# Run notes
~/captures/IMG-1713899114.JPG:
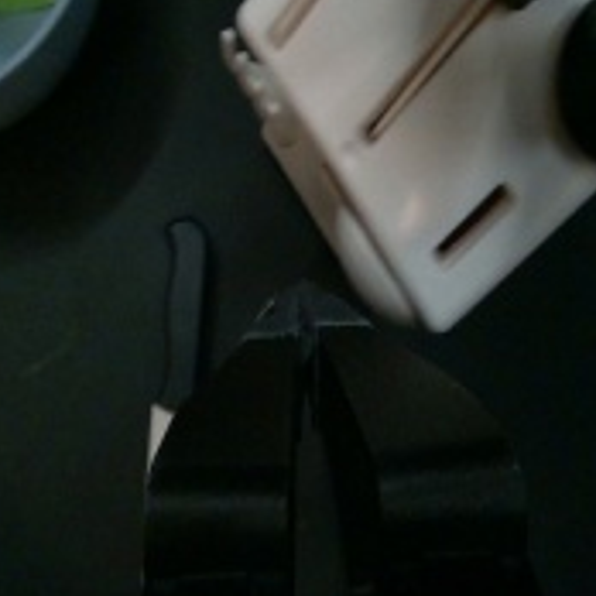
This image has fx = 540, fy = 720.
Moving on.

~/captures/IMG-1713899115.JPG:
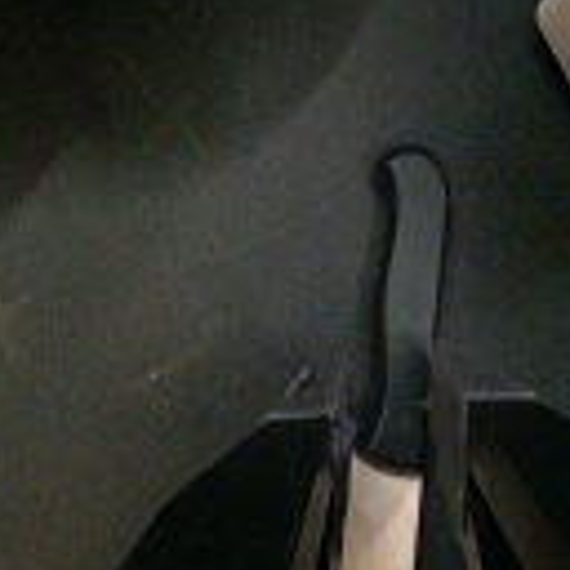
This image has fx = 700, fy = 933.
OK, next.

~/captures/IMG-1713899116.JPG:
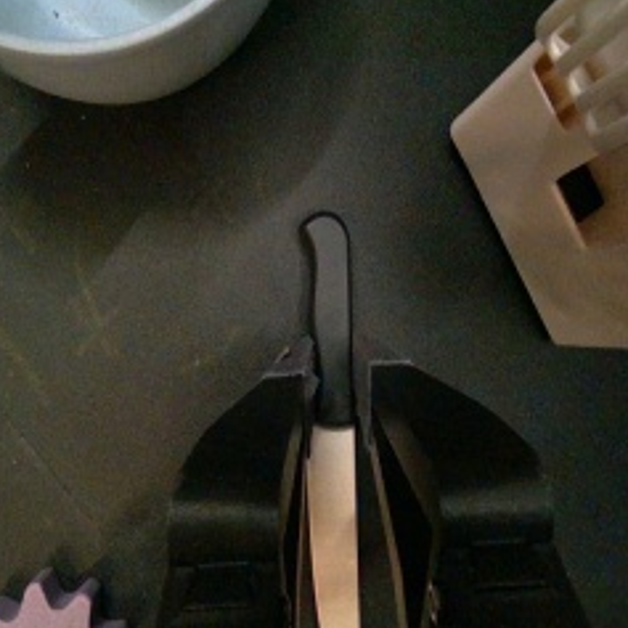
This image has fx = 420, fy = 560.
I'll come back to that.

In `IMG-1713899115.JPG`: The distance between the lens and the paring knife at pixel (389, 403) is 153mm.
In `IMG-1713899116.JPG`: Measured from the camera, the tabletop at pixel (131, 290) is 138mm away.
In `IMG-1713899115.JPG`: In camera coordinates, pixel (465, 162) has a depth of 160mm.
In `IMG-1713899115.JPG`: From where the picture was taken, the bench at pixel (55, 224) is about 158mm away.
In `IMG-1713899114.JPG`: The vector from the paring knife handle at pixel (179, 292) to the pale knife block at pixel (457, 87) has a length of 119mm.
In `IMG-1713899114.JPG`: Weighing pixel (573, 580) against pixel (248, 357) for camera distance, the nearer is pixel (248, 357).
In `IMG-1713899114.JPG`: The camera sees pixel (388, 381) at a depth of 94mm.
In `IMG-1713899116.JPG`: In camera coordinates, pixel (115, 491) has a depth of 136mm.
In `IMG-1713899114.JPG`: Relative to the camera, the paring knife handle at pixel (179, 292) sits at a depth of 195mm.
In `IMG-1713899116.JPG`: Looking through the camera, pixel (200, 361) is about 140mm away.
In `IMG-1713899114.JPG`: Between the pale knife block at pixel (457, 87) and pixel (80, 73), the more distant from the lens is pixel (80, 73).
